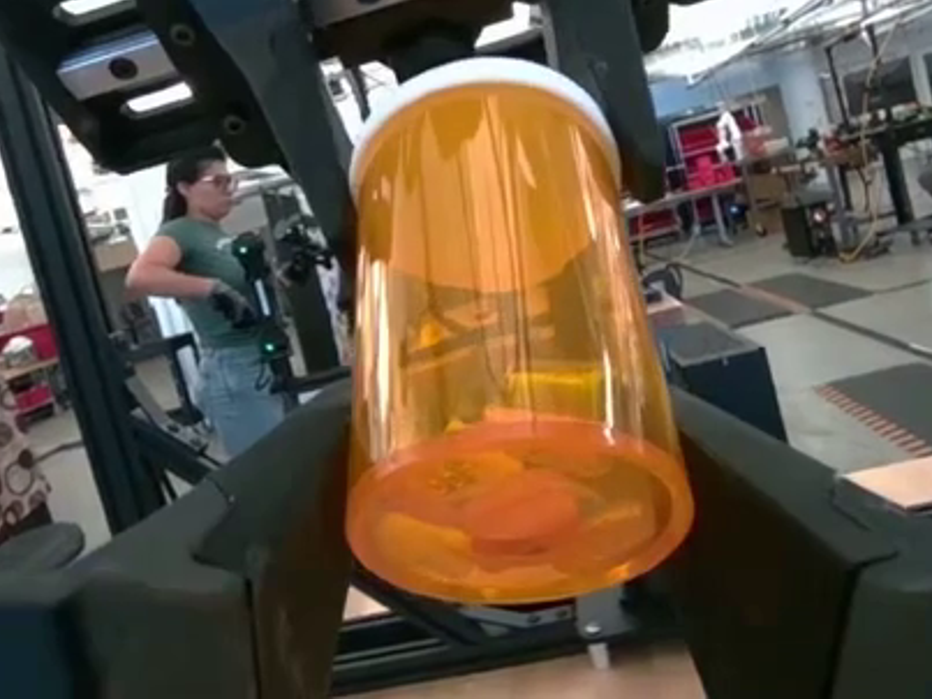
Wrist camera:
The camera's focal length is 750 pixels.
- Ignore everything else; how wide is the bottle at (519, 505)?
- About 3.7 cm
- Figure out the length of the bottle at (519, 505).
- About 7.5 cm
